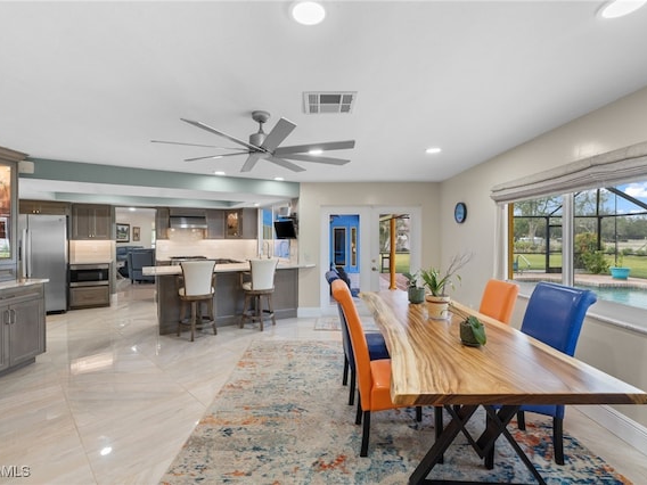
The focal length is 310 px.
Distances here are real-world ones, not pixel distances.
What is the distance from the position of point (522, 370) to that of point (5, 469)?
305 centimetres

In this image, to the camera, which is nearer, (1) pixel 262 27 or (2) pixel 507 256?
(1) pixel 262 27

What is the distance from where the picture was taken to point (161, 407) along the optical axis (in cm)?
258

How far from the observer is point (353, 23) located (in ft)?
4.96

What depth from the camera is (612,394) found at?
131 centimetres

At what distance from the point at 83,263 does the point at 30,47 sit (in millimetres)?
5530

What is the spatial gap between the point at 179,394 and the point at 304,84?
2836mm

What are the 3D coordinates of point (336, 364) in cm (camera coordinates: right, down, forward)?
(14, 138, 348)

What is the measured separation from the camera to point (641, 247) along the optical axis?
8.03ft

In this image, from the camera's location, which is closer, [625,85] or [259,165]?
[625,85]

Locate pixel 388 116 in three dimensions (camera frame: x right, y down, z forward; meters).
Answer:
(0.56, -1.08, 2.65)

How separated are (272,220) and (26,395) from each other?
5171 mm

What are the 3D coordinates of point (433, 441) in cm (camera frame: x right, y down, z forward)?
(78, 141, 221)

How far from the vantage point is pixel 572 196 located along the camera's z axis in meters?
2.99

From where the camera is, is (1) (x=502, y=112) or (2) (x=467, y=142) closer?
(1) (x=502, y=112)

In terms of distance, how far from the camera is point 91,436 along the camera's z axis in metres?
2.17

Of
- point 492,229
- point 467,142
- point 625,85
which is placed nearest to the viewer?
point 625,85

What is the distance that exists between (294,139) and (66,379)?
337 cm

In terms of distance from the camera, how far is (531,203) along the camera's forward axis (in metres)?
3.58

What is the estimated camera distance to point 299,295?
18.7 feet

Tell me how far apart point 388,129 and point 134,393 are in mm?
3427

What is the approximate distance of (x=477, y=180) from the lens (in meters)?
4.40

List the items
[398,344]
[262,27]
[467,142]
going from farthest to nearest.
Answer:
[467,142] > [398,344] > [262,27]
